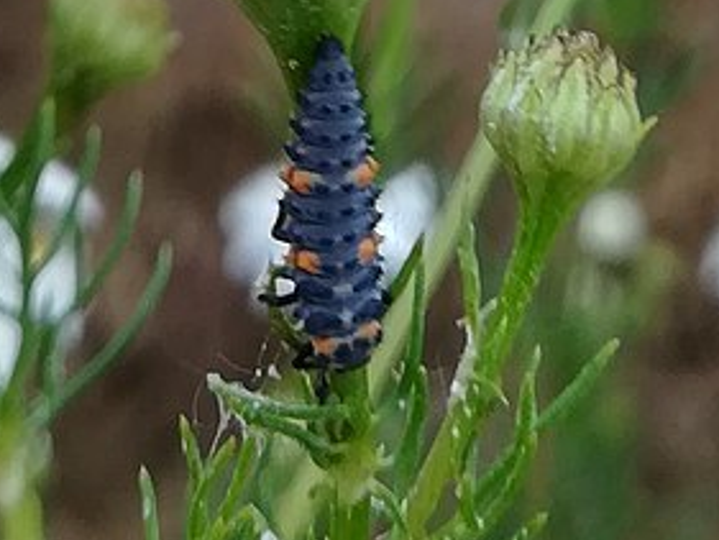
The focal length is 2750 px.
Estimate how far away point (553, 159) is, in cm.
9.7
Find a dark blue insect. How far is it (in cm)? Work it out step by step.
Pixel: (328, 223)
Opposite edges: (328, 37), (331, 372)
Apparent size = sqrt((331 - 328)^2 + (372 - 37)^2) = 335 px
Real size: about 1.1 cm
Depth = focal length * real size / apparent size = 2750 * 1.1 / 335 = 9.0 cm
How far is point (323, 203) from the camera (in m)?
0.087
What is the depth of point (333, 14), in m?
0.092
